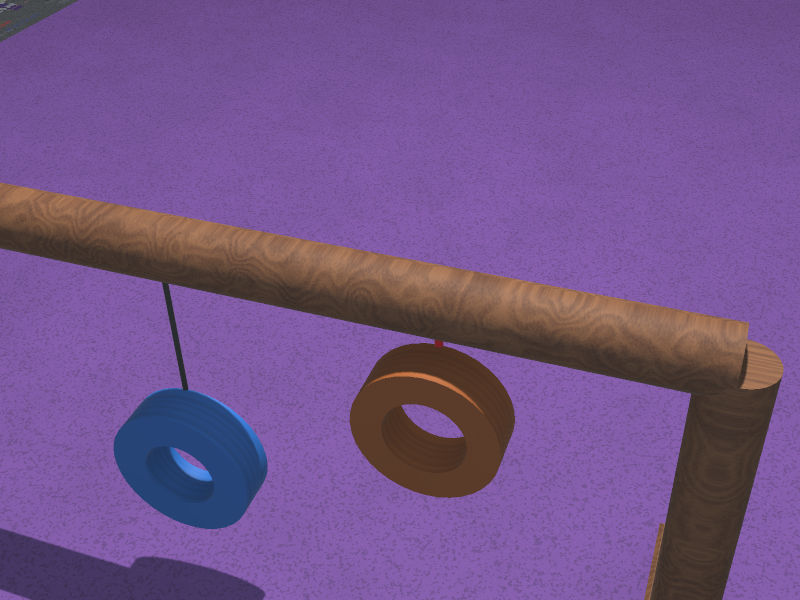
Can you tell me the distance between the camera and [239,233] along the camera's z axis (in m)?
0.356

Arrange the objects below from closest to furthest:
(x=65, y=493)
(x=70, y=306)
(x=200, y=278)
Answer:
(x=200, y=278) → (x=65, y=493) → (x=70, y=306)

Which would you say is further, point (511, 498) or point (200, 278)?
point (511, 498)

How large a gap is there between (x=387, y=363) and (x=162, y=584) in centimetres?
18.8

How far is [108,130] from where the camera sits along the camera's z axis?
0.843 metres

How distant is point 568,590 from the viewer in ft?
1.500

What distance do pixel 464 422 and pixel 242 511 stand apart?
124 mm

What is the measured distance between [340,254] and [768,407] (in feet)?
0.482

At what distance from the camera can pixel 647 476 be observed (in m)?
0.513

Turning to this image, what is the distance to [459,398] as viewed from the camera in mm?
337

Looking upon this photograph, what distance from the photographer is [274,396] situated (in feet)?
1.864

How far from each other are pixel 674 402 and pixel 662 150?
0.300 m

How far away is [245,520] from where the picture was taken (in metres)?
0.495

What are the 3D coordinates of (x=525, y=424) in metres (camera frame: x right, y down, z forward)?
(0.068, 0.068, 0.546)

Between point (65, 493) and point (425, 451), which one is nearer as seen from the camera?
point (425, 451)

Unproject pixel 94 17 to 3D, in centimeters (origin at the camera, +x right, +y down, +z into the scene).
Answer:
(-32.2, -29.7, 105.7)

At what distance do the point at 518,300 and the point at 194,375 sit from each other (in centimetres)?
30.9

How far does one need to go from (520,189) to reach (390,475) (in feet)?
1.367

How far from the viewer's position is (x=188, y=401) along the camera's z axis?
0.408m

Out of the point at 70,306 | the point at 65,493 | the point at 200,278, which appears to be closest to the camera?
the point at 200,278

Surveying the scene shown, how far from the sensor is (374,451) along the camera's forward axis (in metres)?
0.367

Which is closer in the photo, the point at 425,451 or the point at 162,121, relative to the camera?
the point at 425,451

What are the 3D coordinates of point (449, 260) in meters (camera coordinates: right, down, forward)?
(0.033, -0.027, 0.675)
